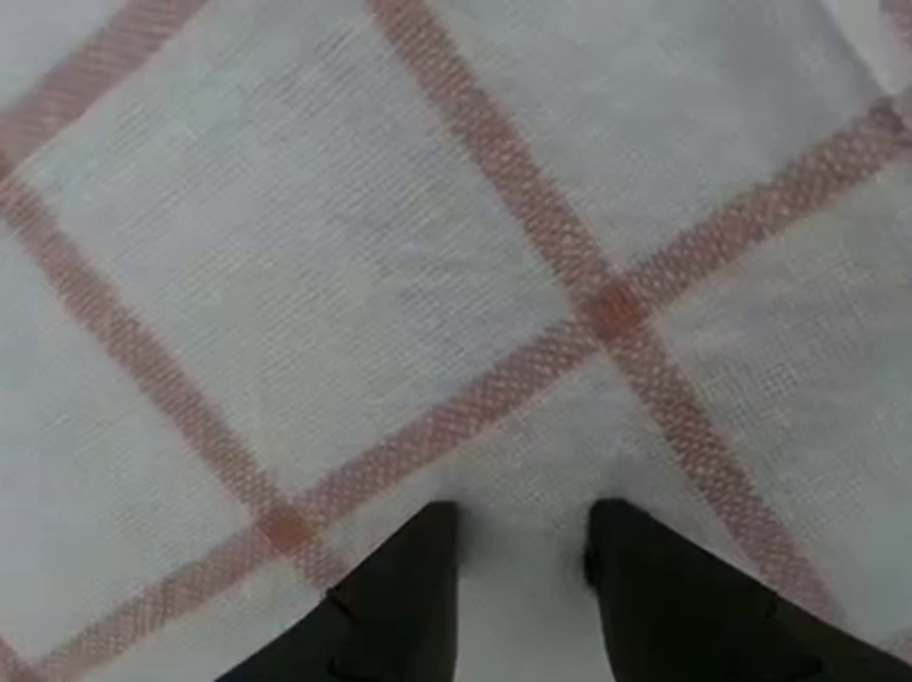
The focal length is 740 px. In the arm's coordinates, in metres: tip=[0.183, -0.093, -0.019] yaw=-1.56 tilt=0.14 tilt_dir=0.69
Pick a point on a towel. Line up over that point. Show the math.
Towel: at (526, 487)
Where the gripper would land: (536, 536)
Gap right in the picture ≈ -0.002 m
Gap up in the picture ≈ 0.010 m
Picture right, in the arm's axes = (cos(yaw), sin(yaw)) = (cos(-1.56), sin(-1.56)) = (0.011, -1.000)
Picture up, in the arm's axes = (-sin(yaw), cos(yaw)) = (1.000, 0.011)
Move = gap right · picture right + gap up · picture up = -0.002 · (0.011, -1.000) + 0.010 · (1.000, 0.011) = (0.010, 0.002) m
Target = tip + move = (0.183, -0.093) + (0.010, 0.002) = (0.193, -0.091) m
Length of the move = √(0.010² + 0.002²) = 0.010 m
Lined up before the move (within 0.02 m)? 0.010 < 0.02, so yes
